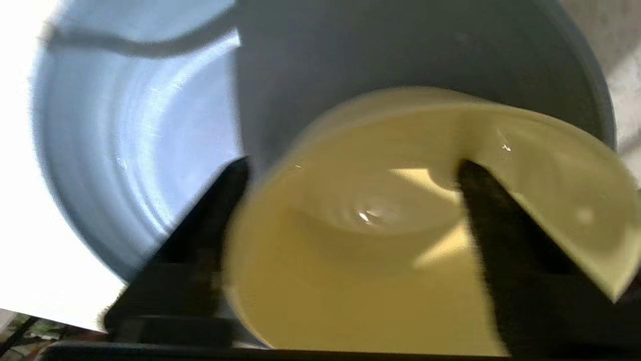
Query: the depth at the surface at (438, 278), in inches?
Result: Maybe 5.9 inches.
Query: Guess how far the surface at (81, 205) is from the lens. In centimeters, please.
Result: Somewhere near 15.6 centimeters.
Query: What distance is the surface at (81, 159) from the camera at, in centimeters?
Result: It's roughly 14.8 centimeters from the lens.
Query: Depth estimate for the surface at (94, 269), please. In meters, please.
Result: 0.198 meters.
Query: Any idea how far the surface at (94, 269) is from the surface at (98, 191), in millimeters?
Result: They're about 71 millimeters apart.
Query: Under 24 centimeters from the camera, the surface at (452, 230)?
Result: yes
